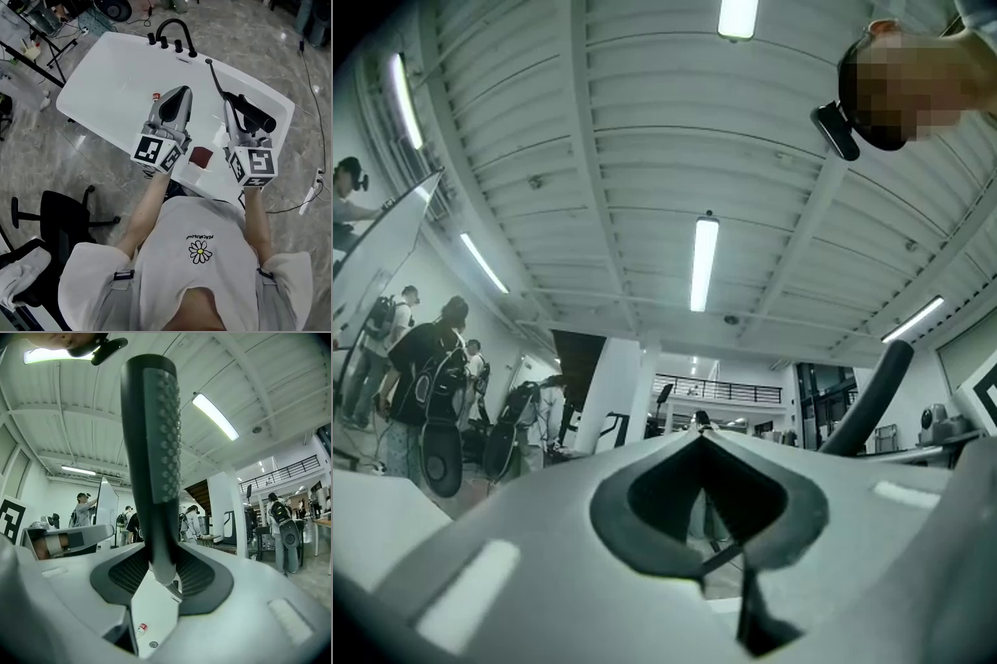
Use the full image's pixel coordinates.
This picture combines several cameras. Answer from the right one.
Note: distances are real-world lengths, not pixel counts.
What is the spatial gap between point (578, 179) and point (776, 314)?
2833mm

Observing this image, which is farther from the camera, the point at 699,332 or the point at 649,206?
the point at 699,332

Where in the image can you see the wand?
[871,395]

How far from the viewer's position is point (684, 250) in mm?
1978

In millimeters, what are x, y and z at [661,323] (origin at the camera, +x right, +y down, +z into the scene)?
(-58, -143, 3326)

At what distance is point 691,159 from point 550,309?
3278mm

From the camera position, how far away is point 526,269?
8.911 ft

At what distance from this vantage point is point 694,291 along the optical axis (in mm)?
2021

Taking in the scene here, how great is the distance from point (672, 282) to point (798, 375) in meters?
6.61

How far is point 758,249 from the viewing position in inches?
68.15

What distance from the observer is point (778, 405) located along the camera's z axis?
6.35 m

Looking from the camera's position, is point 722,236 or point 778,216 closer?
point 778,216

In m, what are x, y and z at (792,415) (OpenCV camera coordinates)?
(4.606, 3.145, 5.913)

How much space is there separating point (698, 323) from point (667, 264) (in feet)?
4.11

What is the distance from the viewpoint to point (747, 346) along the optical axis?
9.975 ft

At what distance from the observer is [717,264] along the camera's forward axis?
201.9cm

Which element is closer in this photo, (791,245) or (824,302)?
(791,245)

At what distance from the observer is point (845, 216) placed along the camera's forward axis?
44.27 inches
